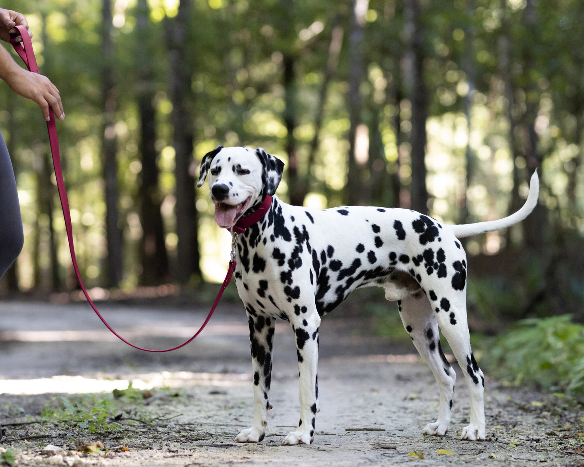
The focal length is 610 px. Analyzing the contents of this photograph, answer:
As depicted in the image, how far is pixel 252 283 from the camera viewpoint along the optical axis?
14.9 feet

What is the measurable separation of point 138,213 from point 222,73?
41.5 ft

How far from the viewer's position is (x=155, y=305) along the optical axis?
62.6ft

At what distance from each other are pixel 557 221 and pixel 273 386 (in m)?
6.51

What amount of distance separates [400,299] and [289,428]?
1496 millimetres

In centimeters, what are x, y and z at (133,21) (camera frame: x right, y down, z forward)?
(-756, -1009, 2897)

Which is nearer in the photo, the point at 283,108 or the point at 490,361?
the point at 490,361

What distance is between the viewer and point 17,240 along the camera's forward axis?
402 cm

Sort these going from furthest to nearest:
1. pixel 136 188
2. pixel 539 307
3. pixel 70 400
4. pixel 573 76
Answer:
1. pixel 136 188
2. pixel 573 76
3. pixel 539 307
4. pixel 70 400

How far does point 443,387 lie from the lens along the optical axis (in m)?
5.12

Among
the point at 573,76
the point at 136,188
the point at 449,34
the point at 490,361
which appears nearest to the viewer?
the point at 490,361

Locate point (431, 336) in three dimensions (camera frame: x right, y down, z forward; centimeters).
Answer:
(120, 89, 524)

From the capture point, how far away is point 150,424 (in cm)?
518

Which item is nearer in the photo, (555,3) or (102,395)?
(102,395)

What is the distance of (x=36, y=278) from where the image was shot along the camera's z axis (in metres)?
37.6

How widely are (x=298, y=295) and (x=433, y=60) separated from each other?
2379 centimetres

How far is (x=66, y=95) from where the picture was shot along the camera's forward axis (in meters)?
26.5

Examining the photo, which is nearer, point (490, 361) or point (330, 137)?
point (490, 361)

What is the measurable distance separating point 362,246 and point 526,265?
9810mm

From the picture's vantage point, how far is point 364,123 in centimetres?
2200

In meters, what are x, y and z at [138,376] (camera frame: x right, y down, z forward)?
(-2.07, 1.93, 8.20)

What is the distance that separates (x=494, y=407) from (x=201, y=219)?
32.9 metres

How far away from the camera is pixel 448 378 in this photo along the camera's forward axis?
5.16 metres
